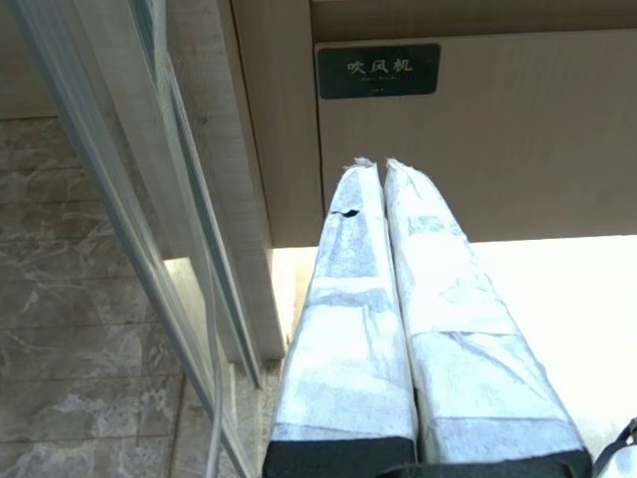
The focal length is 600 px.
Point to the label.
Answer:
[378, 70]

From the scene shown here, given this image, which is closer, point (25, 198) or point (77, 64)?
point (77, 64)

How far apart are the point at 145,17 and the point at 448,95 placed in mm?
286

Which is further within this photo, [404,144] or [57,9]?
[404,144]

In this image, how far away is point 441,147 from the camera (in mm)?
555

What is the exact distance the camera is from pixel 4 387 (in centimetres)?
77.4

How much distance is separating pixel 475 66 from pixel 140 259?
0.325 metres

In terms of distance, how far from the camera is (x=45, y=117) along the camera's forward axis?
3.650 ft

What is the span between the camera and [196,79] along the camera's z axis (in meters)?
0.425

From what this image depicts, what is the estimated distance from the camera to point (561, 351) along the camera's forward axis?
2.628 feet

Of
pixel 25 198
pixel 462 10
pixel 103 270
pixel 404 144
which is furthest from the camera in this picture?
pixel 25 198

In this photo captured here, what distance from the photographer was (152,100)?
327 millimetres

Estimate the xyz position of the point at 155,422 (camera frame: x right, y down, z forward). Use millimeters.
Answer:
(-200, 225, 742)

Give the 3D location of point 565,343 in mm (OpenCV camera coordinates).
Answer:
(337, 143, 808)

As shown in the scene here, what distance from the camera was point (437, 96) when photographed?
0.508 m

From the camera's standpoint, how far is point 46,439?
0.730 metres

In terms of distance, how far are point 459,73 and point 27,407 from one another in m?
0.652

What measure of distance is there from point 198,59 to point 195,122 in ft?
0.189
